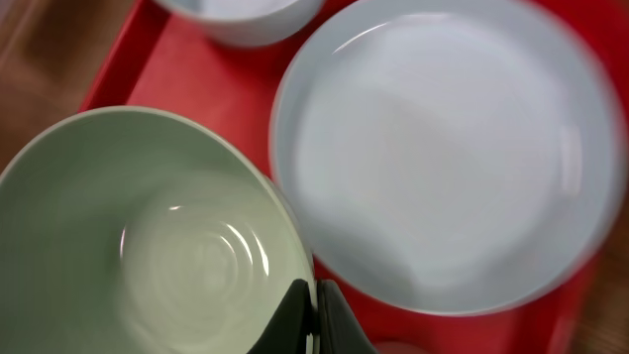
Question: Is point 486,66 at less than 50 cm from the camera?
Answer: Yes

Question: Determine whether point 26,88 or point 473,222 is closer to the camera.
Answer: Point 473,222

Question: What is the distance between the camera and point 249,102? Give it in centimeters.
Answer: 20.3 cm

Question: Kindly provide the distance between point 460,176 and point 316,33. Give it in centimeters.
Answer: 11.7 cm

